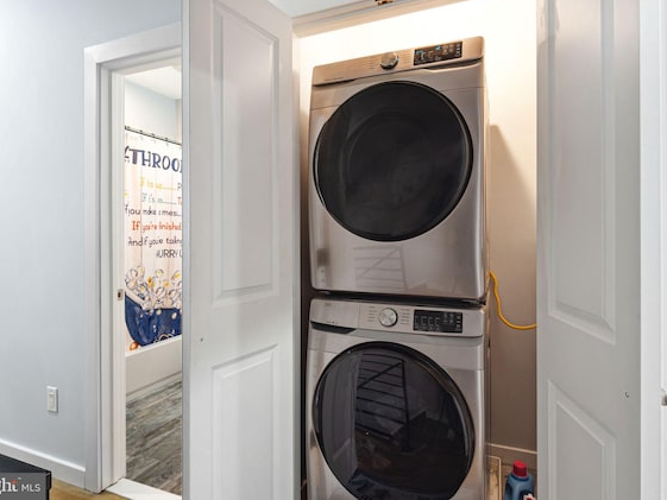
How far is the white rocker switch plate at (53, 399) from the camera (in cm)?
201.8
